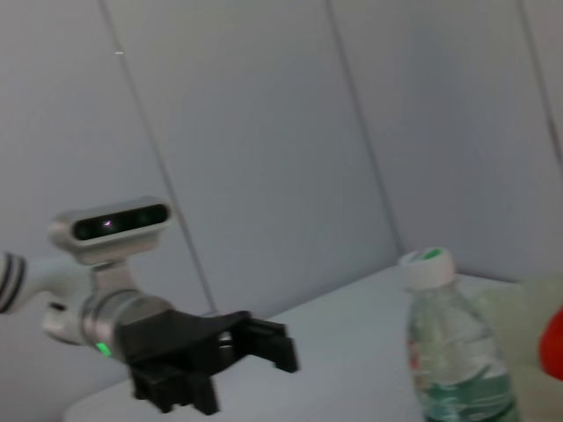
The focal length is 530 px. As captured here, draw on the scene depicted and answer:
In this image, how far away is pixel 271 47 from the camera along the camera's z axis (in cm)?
88.6

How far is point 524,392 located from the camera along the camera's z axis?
17.32 inches

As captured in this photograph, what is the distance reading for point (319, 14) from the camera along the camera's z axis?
917mm

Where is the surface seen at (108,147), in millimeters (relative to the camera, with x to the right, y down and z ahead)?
(-267, -97, 800)

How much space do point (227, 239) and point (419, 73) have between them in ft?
1.28

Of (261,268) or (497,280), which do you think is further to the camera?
(261,268)

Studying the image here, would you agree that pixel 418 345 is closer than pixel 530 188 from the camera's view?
Yes

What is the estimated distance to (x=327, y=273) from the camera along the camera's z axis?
938 millimetres

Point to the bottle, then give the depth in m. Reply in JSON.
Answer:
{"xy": [449, 352], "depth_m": 0.318}

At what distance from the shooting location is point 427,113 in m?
0.77

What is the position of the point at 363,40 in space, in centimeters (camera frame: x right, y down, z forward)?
(12.2, -27.5, 85.5)

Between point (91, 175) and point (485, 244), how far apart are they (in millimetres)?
580

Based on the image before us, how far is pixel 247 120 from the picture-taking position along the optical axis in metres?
0.88

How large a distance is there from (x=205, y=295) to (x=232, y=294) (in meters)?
0.04

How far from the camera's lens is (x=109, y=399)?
74.3 centimetres

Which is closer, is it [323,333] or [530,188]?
[530,188]

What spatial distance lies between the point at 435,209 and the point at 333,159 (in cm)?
20.0

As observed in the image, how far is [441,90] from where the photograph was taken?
2.395 ft
